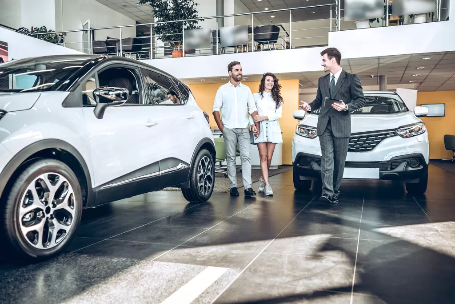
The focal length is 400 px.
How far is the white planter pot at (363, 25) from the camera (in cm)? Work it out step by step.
Endpoints: (355, 25), (370, 23)
Real size ≈ 33.3 cm
Apparent size = sqrt((370 - 355)^2 + (25 - 23)^2) = 15 px
Distance from the camera = focal length * real size / apparent size = 400 * 33.3 / 15 = 888.0 cm
